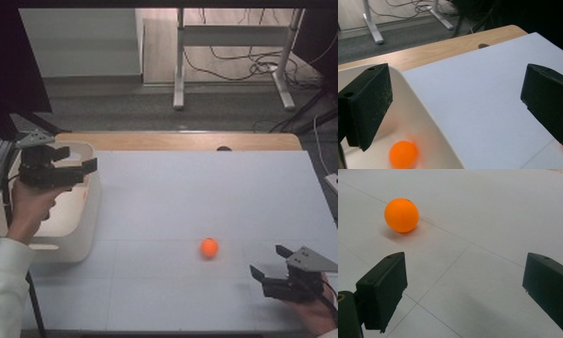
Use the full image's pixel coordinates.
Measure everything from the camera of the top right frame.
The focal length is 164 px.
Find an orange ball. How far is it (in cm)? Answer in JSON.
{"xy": [404, 155], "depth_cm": 25.1}
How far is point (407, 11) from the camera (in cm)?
199.8
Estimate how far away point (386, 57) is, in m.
0.446
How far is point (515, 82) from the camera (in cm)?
42.7
